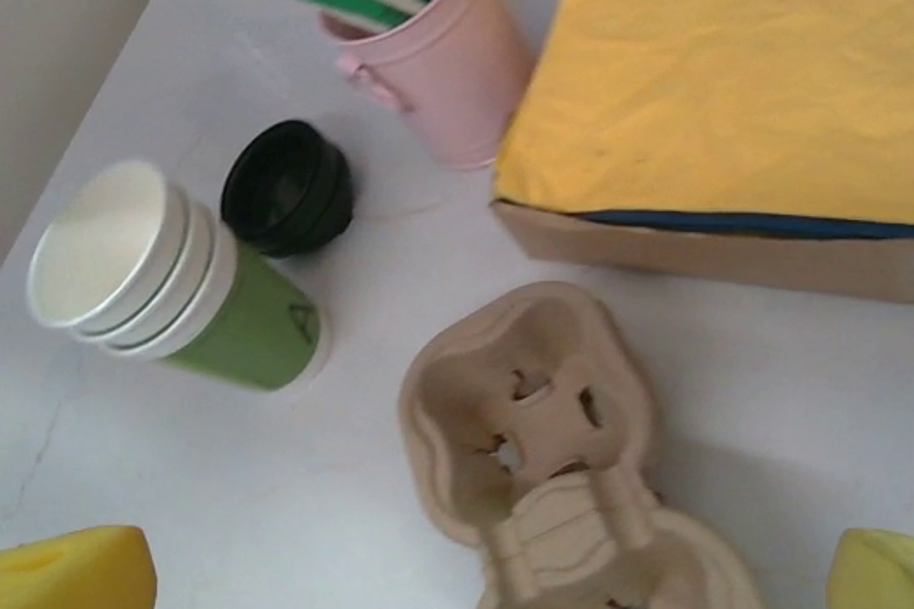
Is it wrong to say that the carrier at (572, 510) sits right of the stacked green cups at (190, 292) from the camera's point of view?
No

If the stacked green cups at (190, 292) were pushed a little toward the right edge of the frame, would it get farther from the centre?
No

